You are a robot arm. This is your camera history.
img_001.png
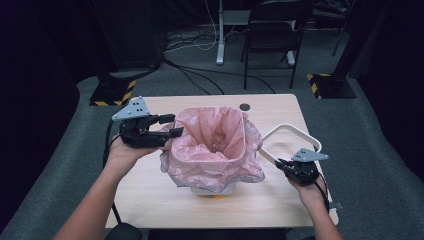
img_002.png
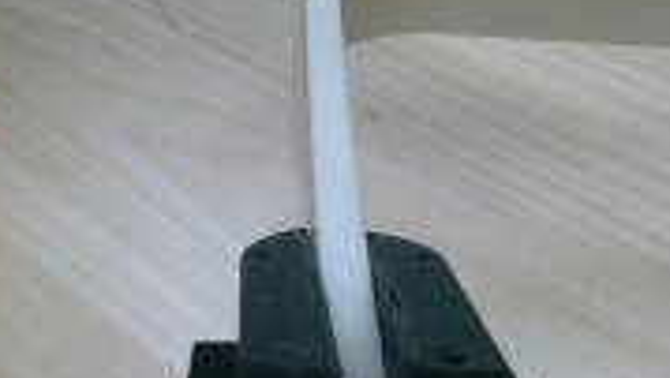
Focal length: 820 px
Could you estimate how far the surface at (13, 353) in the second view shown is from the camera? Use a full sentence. By my estimate, the surface at (13, 353) in the second view shown is 19.8 centimetres from the camera.
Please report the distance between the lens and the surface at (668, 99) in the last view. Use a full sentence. The surface at (668, 99) in the last view appears at a camera distance of 28.6 centimetres.
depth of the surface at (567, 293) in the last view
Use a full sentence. The distance between the lens and the surface at (567, 293) in the last view is 22.6 centimetres.
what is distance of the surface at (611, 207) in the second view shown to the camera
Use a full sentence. The distance between the camera and the surface at (611, 207) in the second view shown comes out to 24.9 centimetres.
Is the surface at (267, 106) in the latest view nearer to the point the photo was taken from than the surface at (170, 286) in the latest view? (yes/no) No
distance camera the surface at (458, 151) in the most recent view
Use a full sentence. The camera sees the surface at (458, 151) in the most recent view at a depth of 26.1 centimetres.
